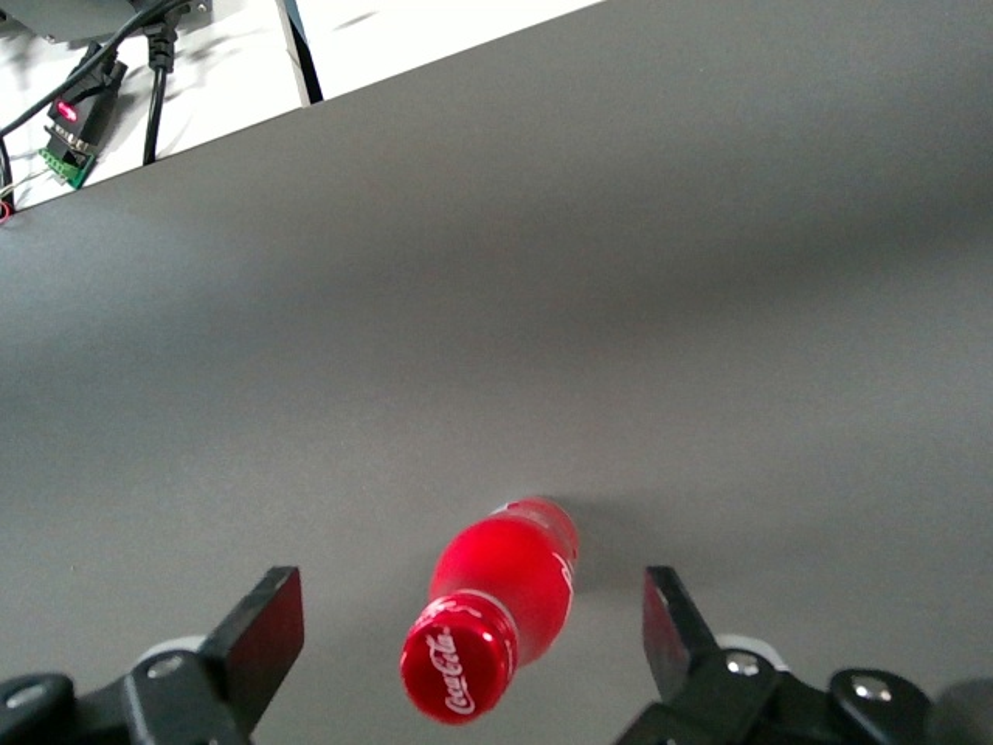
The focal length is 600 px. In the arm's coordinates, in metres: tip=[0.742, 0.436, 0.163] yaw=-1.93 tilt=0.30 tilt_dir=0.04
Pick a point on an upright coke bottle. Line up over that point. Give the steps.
Upright coke bottle: at (506, 601)
Going straight down, the gripper lands at: (488, 556)
Error right in the image ≈ 0.008 m
Error up in the image ≈ -0.011 m
Image right, in the arm's axes = (cos(yaw), sin(yaw)) = (cos(-1.93), sin(-1.93)) = (-0.352, -0.936)
Image up, in the arm's axes = (-sin(yaw), cos(yaw)) = (0.936, -0.352)
Move = error right · image right + error up · image up = 0.008 · (-0.352, -0.936) + (-0.011) · (0.936, -0.352) = (-0.013, -0.004) m
New position = tip + move = (0.742, 0.436) + (-0.013, -0.004) = (0.729, 0.432) m
Length of the move = √((-0.013)² + (-0.004)²) = 0.014 m
Already lined up (within 0.02 m)? 0.014 < 0.02, so yes
